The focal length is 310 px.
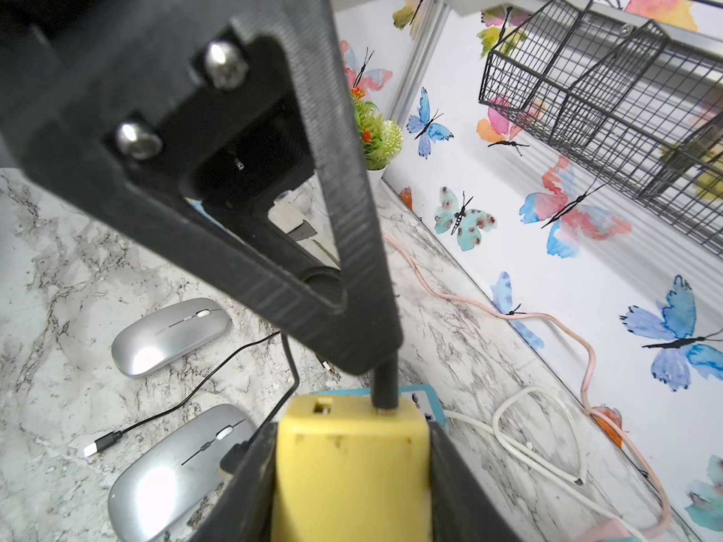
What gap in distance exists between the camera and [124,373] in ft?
0.92

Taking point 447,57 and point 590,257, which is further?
point 447,57

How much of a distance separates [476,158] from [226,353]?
0.55m

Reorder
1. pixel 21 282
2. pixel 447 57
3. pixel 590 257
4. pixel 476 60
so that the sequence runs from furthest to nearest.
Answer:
pixel 447 57
pixel 476 60
pixel 590 257
pixel 21 282

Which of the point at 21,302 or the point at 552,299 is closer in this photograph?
the point at 21,302

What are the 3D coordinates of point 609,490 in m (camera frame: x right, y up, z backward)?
(0.309, -0.257, -0.403)

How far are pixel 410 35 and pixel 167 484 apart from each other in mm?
779

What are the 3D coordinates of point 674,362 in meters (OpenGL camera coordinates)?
(0.412, -0.113, -0.430)

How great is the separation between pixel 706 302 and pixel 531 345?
0.734 feet

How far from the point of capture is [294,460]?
7.5 cm

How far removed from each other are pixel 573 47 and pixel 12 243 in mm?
759

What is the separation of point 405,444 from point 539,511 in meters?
0.39

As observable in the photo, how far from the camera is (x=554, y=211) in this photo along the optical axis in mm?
517

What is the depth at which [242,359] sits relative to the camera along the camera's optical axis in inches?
13.39

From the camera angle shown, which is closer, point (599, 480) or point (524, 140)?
point (599, 480)

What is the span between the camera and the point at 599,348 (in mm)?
492

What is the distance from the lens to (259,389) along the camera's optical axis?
0.33 meters

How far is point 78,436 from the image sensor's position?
24.6 cm

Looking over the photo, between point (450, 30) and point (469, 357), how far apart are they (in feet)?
1.94

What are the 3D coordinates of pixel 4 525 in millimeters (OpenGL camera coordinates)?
(-251, -166, -201)

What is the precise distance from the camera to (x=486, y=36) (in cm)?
56.6

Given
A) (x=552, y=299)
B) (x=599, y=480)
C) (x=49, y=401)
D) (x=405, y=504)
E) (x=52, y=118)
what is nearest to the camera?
(x=52, y=118)

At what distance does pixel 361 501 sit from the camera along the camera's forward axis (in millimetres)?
75
